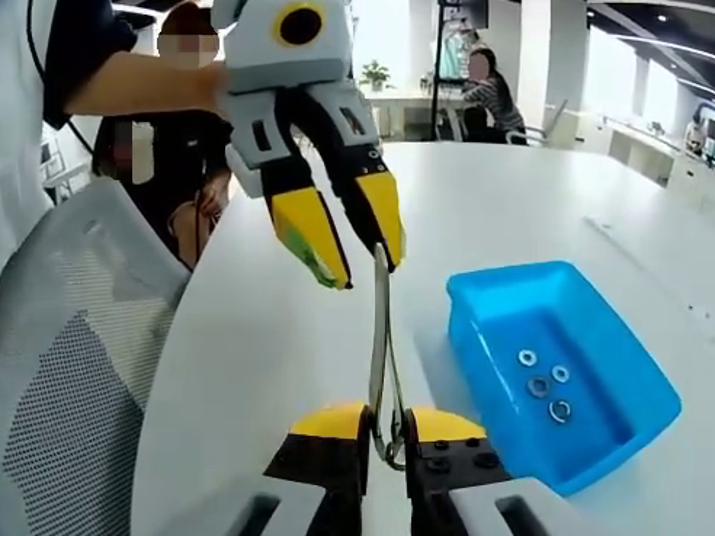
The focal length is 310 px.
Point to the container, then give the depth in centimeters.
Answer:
[563, 272], 22.3 centimeters

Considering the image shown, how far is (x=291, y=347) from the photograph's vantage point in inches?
9.44

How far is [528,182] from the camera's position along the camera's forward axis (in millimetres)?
522

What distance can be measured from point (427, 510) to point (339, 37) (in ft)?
0.69

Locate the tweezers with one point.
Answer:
(384,334)

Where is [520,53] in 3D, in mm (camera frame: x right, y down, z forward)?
(2124, -2969, 2984)

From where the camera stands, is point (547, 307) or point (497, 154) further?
point (497, 154)

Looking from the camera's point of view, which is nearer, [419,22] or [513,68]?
[419,22]

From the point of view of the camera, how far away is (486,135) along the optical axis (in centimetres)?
204.8

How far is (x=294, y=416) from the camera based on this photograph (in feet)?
0.62

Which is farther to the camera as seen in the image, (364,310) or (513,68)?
(513,68)

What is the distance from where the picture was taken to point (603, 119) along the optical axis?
2.08 meters

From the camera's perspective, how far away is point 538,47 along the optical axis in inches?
104.57

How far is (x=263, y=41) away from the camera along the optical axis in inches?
5.07

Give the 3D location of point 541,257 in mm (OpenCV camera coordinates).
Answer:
(216, -12, 317)

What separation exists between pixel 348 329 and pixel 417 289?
0.263 ft

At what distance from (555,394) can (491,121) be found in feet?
8.47

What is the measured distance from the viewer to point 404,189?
1.598ft

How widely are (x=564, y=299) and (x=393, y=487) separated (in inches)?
8.14
